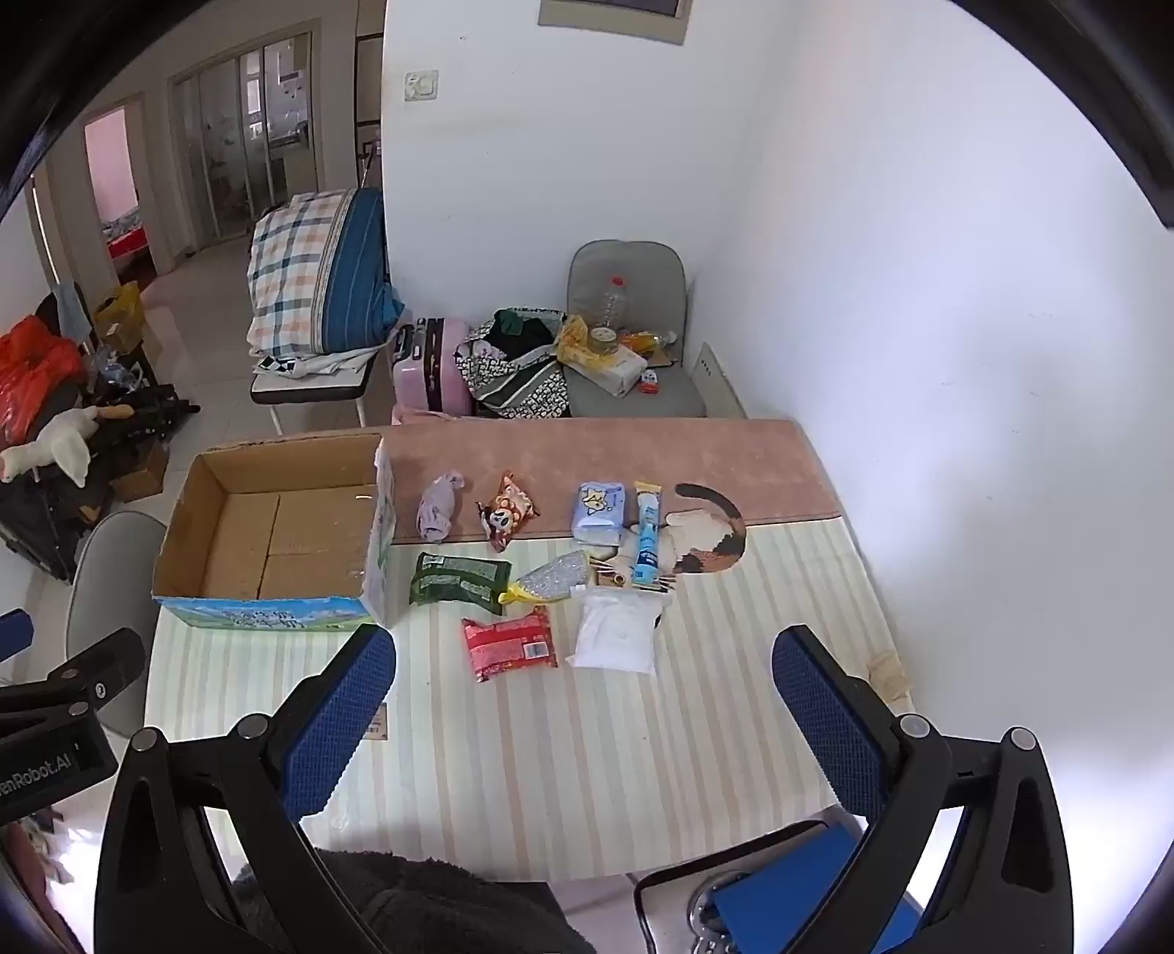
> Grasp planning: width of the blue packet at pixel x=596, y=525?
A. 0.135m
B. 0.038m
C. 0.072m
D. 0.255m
C
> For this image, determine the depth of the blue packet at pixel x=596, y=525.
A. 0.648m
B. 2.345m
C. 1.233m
A
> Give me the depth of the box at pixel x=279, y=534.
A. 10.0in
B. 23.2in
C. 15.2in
B
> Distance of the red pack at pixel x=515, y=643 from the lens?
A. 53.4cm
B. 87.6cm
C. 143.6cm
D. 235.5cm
A
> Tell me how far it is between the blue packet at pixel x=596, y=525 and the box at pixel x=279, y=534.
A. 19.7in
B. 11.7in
A
